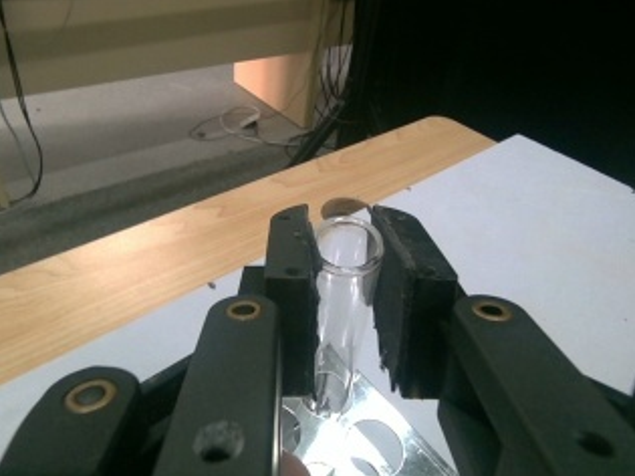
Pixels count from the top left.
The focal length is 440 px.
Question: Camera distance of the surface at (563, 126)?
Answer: 104 cm or so.

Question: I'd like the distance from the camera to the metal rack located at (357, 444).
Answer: Around 14 cm.

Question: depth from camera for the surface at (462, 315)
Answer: I'd say 7 cm.

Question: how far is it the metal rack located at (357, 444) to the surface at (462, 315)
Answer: About 8 cm, straight-line.

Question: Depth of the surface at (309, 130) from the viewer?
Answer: About 184 cm from the camera.

